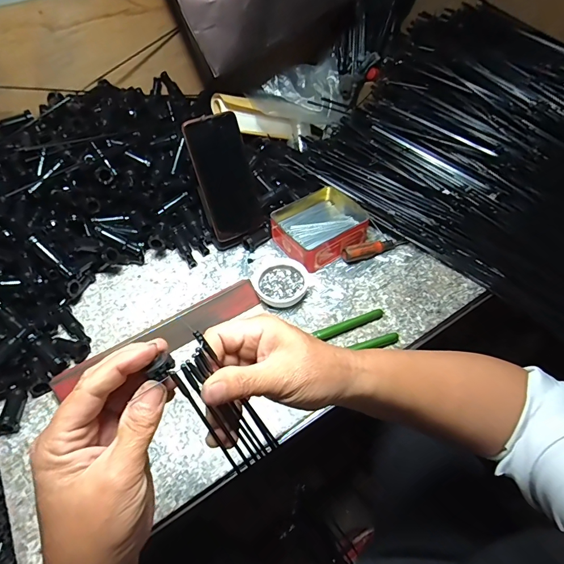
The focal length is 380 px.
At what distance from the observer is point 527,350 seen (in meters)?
0.702

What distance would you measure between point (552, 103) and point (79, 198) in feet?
2.218

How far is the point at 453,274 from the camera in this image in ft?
1.774

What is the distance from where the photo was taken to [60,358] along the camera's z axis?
46.1 cm

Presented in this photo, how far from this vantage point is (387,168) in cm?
59.8

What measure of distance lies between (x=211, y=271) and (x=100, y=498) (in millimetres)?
389

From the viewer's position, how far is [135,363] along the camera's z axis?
22.3 cm

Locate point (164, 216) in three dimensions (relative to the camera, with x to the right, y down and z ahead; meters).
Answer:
(-0.183, -0.102, 0.594)

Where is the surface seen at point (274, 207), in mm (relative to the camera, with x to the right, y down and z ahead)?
(-11, -120, 612)

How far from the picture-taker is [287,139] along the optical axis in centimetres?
70.4

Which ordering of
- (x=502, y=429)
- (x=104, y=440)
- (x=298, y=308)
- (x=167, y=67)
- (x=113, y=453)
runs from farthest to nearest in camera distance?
1. (x=167, y=67)
2. (x=298, y=308)
3. (x=502, y=429)
4. (x=104, y=440)
5. (x=113, y=453)

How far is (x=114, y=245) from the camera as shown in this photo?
21.74 inches

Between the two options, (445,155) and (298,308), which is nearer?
(298,308)

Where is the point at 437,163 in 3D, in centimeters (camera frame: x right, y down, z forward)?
(23.6, -18.0, 58.1)

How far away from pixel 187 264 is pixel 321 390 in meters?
0.359

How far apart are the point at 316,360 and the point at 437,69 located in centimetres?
54.6

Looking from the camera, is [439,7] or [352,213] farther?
[439,7]

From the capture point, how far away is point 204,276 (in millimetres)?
558

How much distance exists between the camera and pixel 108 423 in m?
0.238

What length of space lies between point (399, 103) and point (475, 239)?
0.856 ft

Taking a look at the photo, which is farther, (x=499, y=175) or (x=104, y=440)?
(x=499, y=175)

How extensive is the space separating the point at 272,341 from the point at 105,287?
37.8cm

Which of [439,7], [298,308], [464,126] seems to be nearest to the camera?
[298,308]
